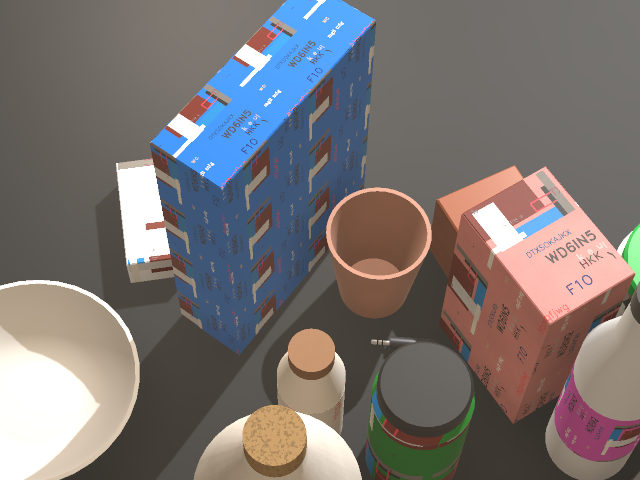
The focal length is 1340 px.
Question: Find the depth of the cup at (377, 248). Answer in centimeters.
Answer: 100.5 centimetres

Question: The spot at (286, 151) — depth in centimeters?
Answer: 83.1 centimetres

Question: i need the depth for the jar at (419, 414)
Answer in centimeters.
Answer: 81.9 centimetres

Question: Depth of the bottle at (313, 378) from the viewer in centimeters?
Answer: 84.6 centimetres

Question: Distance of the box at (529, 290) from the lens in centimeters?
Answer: 82.3 centimetres

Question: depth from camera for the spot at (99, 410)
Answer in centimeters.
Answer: 95.0 centimetres

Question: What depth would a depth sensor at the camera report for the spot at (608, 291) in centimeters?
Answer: 82.7 centimetres

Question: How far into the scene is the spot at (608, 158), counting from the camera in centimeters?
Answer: 106.7 centimetres

